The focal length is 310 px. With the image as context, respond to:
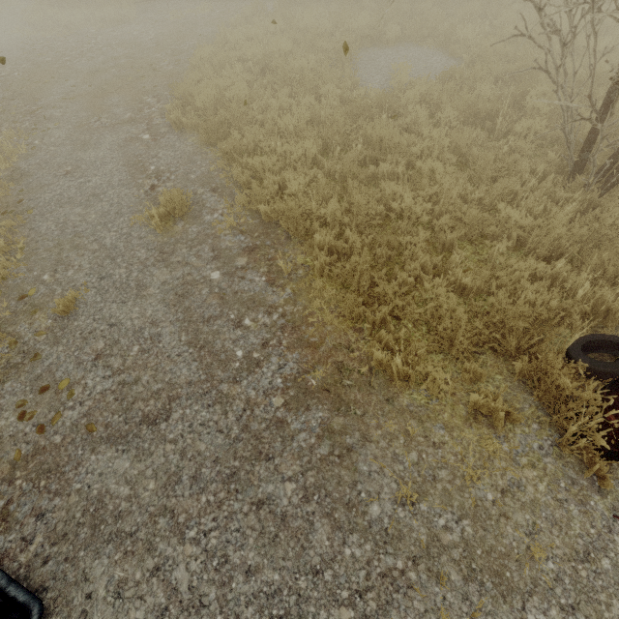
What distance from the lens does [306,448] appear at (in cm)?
320

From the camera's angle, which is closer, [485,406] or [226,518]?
[226,518]

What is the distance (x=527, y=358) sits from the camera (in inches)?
126

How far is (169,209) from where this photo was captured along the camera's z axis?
17.5 ft

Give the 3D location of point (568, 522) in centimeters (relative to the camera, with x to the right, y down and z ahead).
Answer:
(221, 182, 265)

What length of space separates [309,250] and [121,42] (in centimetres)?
1310

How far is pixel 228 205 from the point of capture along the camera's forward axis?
5461 millimetres

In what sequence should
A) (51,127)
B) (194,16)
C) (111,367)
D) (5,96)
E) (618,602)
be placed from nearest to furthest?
(618,602) → (111,367) → (51,127) → (5,96) → (194,16)

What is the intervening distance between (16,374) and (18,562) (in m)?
2.20

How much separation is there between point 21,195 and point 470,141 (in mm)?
8736

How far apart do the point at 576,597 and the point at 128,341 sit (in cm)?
518

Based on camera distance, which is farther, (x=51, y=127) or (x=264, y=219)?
(x=51, y=127)

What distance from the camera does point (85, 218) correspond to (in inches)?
226

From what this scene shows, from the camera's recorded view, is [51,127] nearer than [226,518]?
No

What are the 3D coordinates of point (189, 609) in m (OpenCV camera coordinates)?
(-0.98, 2.44, 2.51)

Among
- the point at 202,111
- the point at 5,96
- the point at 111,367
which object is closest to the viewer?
the point at 111,367

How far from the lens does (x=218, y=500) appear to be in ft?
9.76

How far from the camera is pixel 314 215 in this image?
471 centimetres

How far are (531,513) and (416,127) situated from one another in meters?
6.45

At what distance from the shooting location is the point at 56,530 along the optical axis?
9.81ft

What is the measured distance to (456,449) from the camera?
3016 mm

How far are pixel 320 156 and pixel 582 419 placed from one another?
533 centimetres

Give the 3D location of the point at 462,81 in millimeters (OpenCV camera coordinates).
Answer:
(3665, -5445, 7398)
